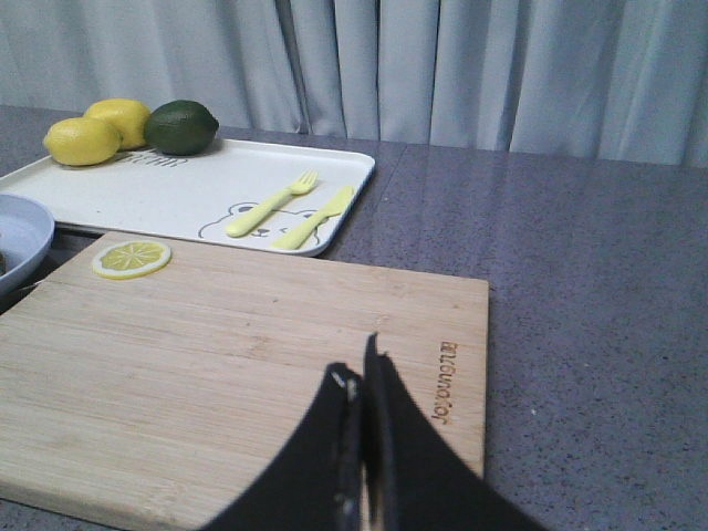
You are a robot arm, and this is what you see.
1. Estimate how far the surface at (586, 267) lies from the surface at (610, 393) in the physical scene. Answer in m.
0.161 m
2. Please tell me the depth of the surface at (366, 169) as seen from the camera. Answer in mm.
The surface at (366, 169) sits about 658 mm away.
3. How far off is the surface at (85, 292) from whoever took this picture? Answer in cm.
Estimated at 40.2 cm.
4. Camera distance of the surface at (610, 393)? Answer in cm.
About 34.1 cm.
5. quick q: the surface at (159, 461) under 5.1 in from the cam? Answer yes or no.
no
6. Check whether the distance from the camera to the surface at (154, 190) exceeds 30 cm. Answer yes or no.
yes
